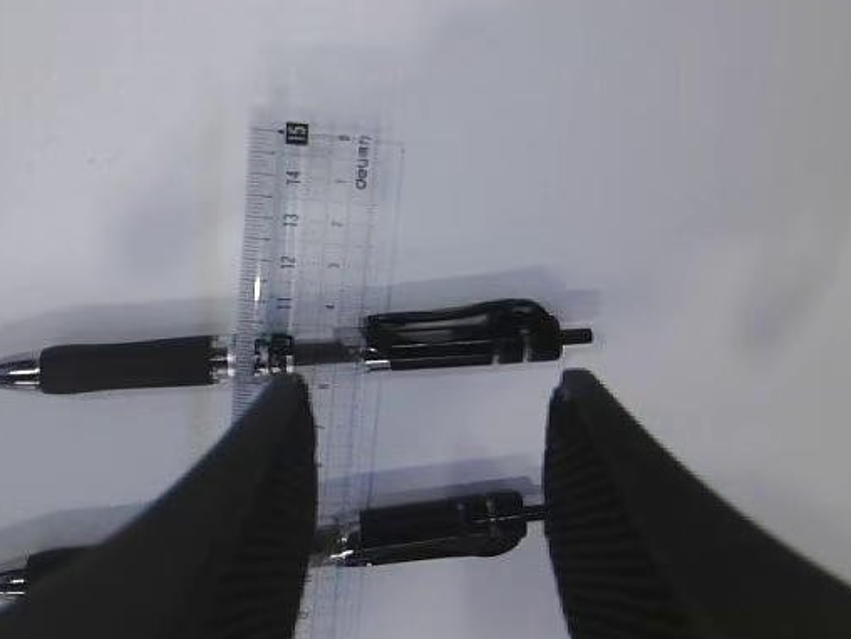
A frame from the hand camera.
Question: What planar move lines the claw up with the black pen at (433, 529), no forward motion, in m?
Answer: Right 0.002 metres, then down 0.085 metres

Question: If the end effector travels 0.1 metres straight along where it's pointed, does it stop short of the black pen at (433, 529)?
Answer: No

